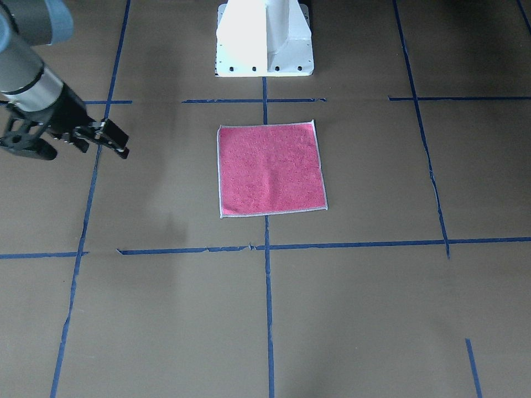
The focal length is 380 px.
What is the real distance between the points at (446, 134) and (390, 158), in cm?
16.9
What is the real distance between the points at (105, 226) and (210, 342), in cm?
34.5
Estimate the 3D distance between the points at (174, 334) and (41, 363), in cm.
24.8
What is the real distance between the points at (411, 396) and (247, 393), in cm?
31.2
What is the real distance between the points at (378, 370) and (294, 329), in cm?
18.0
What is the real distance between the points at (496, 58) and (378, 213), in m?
0.621
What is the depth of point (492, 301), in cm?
80.9
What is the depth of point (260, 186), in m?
0.890
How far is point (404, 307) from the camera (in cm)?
79.6
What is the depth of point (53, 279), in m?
0.786
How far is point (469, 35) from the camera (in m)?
1.127
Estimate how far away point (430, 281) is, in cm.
81.9
